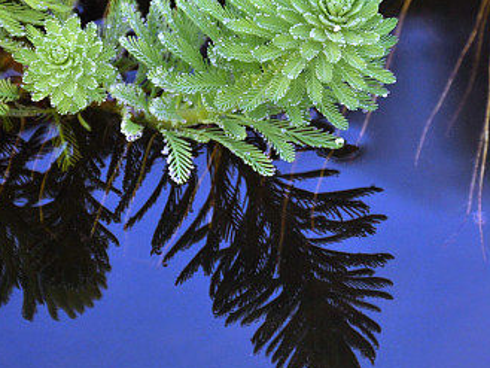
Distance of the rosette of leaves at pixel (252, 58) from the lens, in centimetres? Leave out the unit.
43.9
